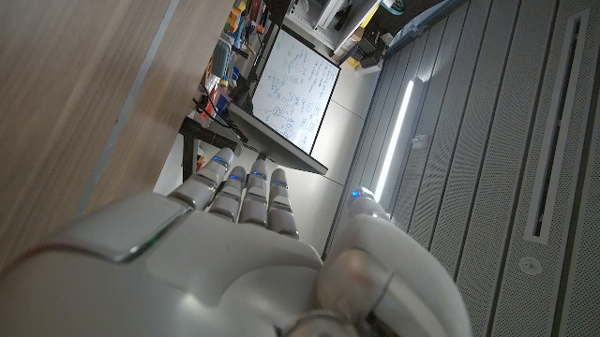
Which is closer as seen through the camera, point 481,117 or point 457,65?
point 481,117

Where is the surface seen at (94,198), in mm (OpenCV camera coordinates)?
(-266, 31, 274)

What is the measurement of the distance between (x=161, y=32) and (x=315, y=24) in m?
2.338

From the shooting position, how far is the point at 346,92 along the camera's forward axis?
261.9cm

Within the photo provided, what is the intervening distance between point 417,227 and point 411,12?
75.77 inches

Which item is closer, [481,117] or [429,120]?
[481,117]

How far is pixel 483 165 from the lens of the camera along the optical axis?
1.335 m

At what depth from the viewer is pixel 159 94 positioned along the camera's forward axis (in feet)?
1.114

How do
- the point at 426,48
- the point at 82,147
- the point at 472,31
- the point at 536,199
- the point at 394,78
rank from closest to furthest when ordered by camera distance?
the point at 82,147, the point at 536,199, the point at 472,31, the point at 426,48, the point at 394,78

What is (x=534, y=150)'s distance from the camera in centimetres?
113.2

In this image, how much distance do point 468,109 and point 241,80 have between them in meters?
1.722

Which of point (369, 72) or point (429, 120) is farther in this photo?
point (369, 72)

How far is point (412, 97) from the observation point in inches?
79.24

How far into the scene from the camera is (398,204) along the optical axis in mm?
1814

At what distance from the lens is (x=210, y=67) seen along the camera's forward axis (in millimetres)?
653

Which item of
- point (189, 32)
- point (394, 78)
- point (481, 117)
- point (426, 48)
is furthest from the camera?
point (394, 78)

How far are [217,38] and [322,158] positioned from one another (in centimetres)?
207.6

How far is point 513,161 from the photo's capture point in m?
1.204

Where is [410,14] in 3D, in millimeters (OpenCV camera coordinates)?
(1140, -1468, 2071)

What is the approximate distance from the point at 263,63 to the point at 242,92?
58.9 centimetres

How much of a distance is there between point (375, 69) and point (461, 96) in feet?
3.951

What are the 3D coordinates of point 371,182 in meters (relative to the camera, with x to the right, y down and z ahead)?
(0.815, 0.085, 2.228)

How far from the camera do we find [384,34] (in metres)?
2.391
